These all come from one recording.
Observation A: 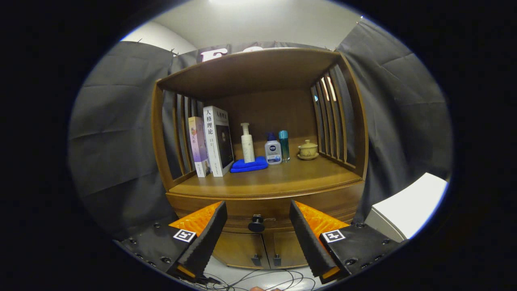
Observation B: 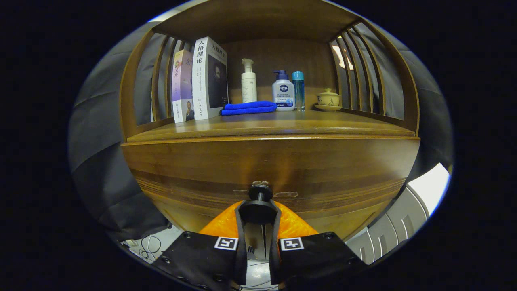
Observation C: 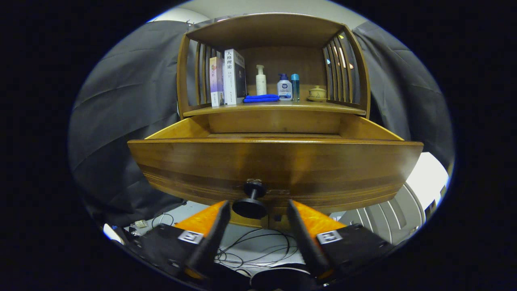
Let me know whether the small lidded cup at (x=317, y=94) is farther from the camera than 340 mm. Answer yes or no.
Yes
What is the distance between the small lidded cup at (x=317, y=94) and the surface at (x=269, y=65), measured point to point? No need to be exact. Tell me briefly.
It's about 293 mm.
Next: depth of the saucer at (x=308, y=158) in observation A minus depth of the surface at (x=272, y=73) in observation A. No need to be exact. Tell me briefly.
My estimate is 123 mm.
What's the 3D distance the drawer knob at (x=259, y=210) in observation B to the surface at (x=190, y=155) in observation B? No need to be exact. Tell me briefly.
107 mm or so.
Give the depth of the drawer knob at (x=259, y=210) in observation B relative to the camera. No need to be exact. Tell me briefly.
It's 116 mm away.
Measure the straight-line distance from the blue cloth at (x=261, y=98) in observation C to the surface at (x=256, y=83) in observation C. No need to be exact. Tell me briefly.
Around 108 mm, point to point.
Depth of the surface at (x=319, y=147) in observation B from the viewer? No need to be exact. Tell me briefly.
I'd estimate 127 mm.
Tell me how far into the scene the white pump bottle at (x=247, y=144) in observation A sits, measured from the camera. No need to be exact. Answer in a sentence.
The white pump bottle at (x=247, y=144) in observation A sits about 505 mm away.
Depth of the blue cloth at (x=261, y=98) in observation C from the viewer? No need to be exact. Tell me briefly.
It's about 460 mm away.
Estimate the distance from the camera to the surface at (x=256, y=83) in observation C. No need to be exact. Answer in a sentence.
The surface at (x=256, y=83) in observation C sits about 492 mm away.
